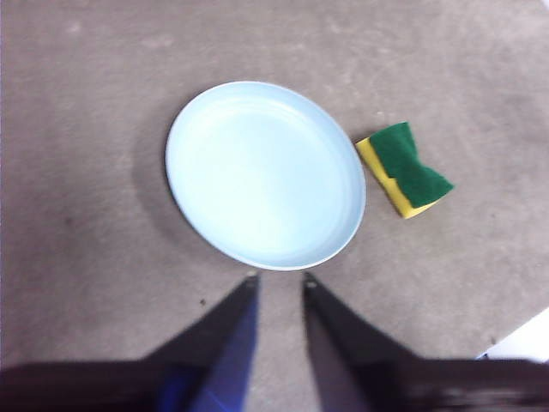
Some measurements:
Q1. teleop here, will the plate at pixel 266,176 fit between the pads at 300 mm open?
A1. Yes.

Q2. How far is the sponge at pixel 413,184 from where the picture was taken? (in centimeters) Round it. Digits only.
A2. 44

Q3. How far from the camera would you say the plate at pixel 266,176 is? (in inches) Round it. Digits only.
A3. 16

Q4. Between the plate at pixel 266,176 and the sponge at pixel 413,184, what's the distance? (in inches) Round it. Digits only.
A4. 7

